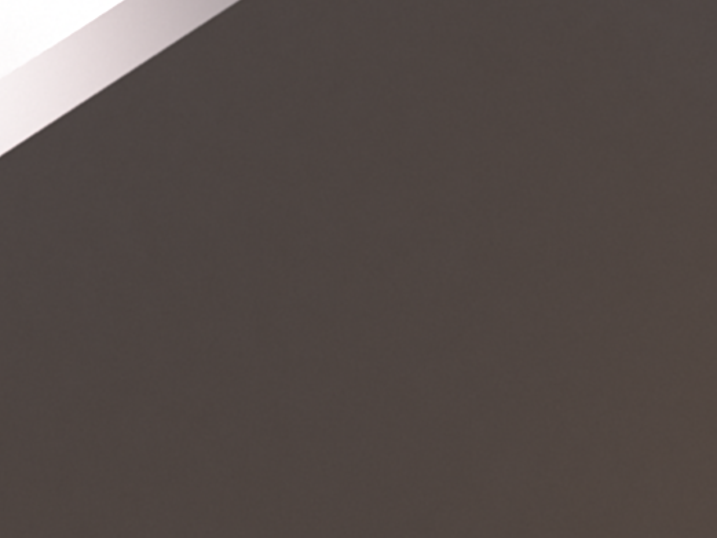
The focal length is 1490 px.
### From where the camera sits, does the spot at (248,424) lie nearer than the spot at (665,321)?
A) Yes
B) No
A

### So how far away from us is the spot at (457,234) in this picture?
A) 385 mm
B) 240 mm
A

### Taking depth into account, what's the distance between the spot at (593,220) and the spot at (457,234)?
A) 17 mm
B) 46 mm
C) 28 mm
B

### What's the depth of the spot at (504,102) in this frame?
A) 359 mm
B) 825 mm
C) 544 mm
A

